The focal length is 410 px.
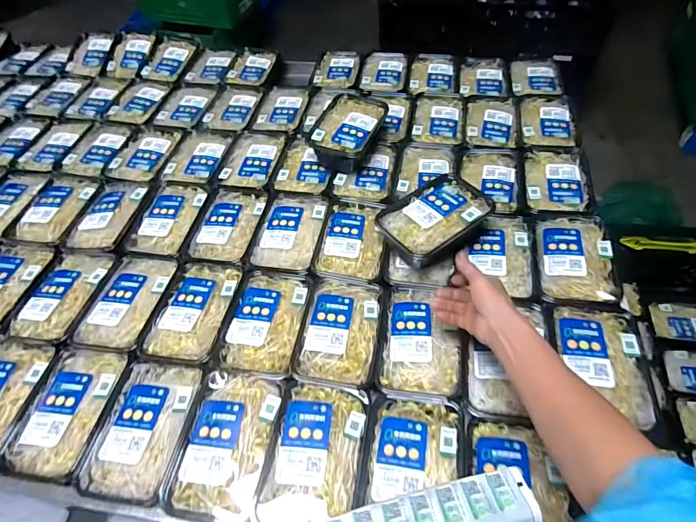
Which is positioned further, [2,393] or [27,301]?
[27,301]

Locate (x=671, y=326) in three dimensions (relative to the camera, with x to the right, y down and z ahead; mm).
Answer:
(845, 170, 1024)

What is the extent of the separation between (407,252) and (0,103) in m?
1.121

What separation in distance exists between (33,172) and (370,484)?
938mm

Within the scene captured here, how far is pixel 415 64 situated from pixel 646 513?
102.3 cm

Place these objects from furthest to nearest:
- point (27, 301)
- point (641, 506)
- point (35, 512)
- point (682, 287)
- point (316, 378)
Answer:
1. point (35, 512)
2. point (682, 287)
3. point (27, 301)
4. point (316, 378)
5. point (641, 506)

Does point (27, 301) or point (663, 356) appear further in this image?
point (663, 356)

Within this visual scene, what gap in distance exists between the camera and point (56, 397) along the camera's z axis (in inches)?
23.64

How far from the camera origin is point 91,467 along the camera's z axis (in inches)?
21.20

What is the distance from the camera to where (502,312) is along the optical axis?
1.486 feet

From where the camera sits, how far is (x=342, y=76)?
3.337ft

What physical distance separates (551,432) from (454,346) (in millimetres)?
223

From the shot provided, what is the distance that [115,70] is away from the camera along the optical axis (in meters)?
1.122

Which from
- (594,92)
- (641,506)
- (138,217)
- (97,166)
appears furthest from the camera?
(594,92)

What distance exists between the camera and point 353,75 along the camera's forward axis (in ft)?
3.333

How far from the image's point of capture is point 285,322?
633 millimetres

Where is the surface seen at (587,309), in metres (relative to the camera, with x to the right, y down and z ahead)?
(0.357, 0.072, 0.589)

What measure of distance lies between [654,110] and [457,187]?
5.909 feet

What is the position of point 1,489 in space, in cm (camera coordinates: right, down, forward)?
(-105.0, 69.6, 129.2)

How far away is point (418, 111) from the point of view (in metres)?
0.920

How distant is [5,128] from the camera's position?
3.300 feet

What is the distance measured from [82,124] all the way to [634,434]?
3.896 ft
